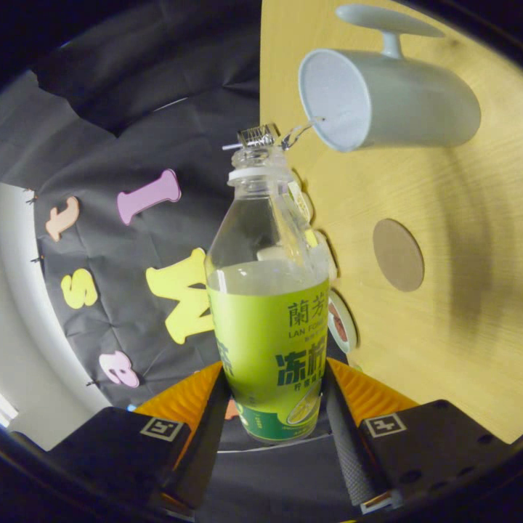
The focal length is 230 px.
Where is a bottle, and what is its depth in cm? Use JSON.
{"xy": [265, 266], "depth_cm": 9.5}
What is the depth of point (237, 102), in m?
0.695
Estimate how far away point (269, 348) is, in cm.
9.8
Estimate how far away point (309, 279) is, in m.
0.098
